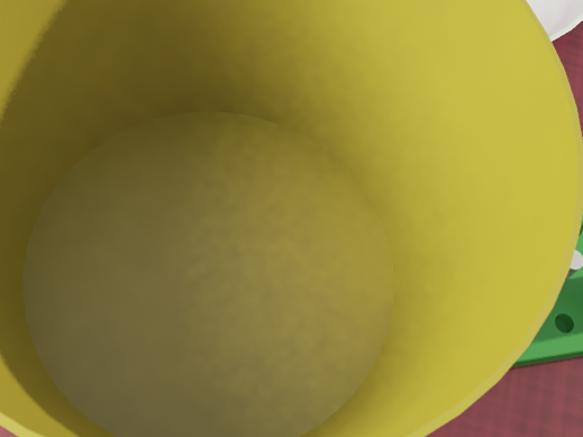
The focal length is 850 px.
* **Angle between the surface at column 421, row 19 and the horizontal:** 80°
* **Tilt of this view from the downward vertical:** 25°
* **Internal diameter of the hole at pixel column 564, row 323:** 0.8 cm
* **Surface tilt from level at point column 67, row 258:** 0°
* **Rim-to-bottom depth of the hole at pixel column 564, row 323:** 0.7 cm
